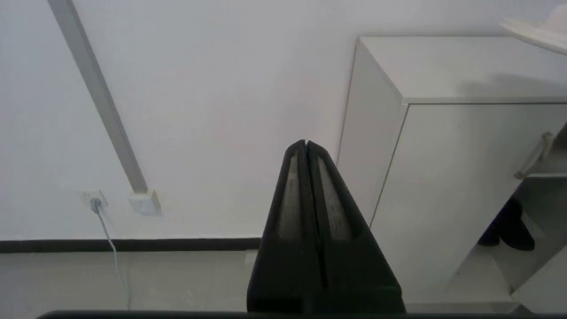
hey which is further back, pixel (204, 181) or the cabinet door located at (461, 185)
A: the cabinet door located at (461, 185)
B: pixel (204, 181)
B
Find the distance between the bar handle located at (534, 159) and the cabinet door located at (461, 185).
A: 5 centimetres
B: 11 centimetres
B
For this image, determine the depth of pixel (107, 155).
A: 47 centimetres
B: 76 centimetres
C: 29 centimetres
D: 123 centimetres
B
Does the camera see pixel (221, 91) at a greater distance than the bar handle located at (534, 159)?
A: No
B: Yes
B
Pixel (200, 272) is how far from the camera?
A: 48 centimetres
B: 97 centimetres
B
